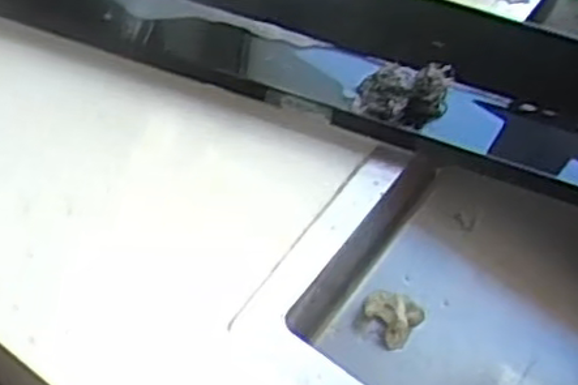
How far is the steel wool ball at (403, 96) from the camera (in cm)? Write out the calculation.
Opposite edges: (354, 96), (448, 96)
True span ≈ 6.4 cm
Apparent span = 448 - 354 = 94 px
Focal length ≈ 840 px
Distance from the camera = focal length · true span / apparent span = 840 · 6.4 / 94 = 57.2 cm
